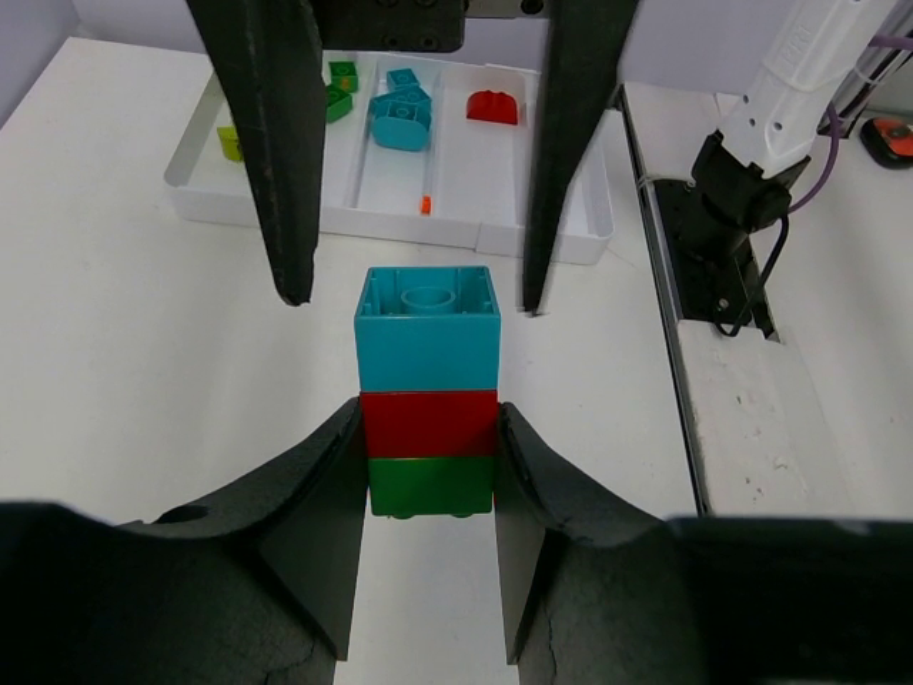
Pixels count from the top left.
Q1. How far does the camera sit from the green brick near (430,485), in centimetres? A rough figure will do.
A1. Approximately 14 centimetres.

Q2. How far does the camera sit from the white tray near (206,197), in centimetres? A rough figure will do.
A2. Approximately 52 centimetres.

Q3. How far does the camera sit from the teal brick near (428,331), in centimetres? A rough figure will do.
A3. Approximately 12 centimetres.

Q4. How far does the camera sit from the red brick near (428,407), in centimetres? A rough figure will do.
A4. Approximately 13 centimetres.

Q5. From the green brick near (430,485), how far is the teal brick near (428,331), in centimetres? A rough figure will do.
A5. Somewhere around 4 centimetres.

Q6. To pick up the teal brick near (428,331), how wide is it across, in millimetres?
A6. The teal brick near (428,331): about 31 millimetres.

